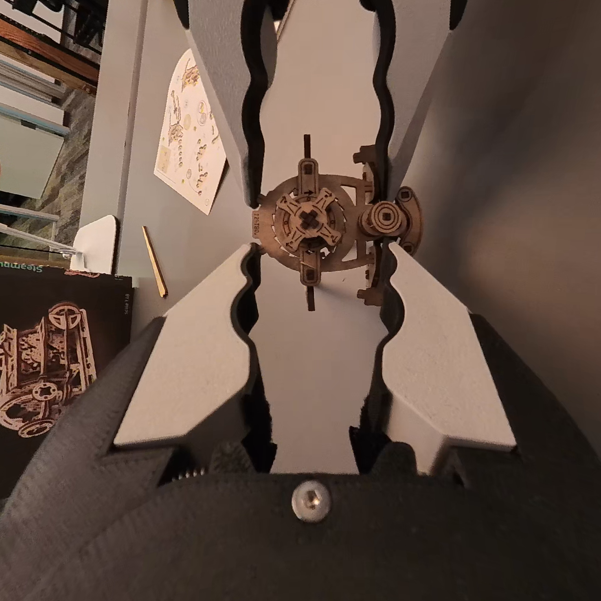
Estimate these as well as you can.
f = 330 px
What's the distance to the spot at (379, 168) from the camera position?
131 millimetres.
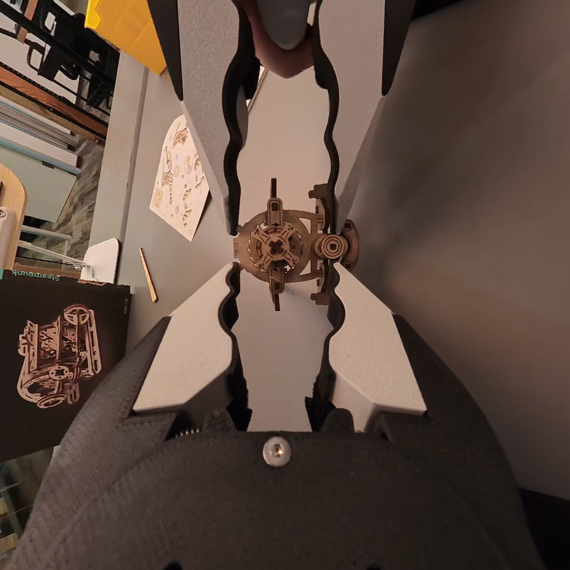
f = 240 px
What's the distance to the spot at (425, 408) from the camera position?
62 millimetres.
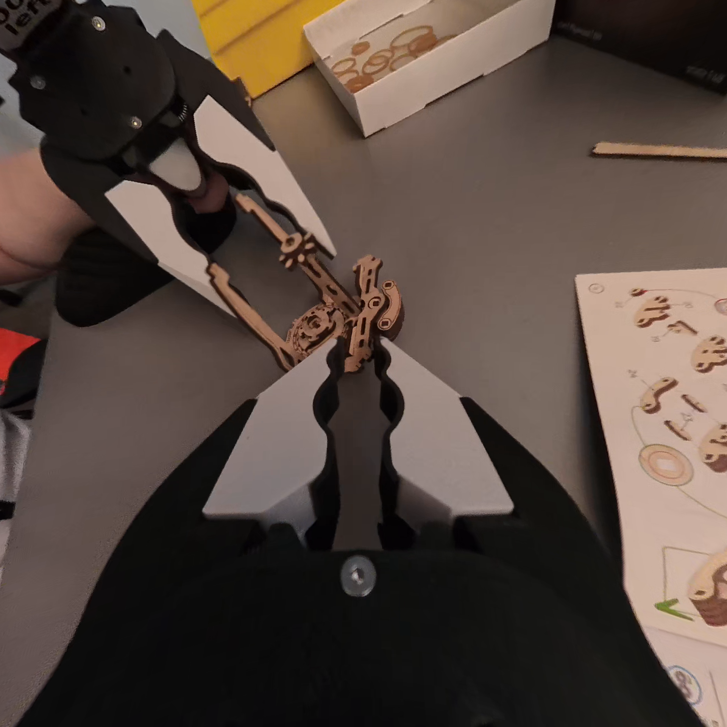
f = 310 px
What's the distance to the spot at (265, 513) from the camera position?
63 millimetres.
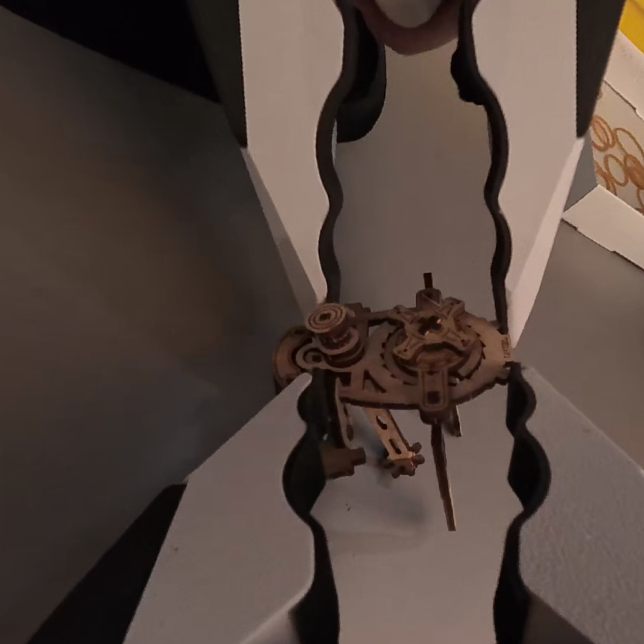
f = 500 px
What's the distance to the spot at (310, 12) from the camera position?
136 millimetres.
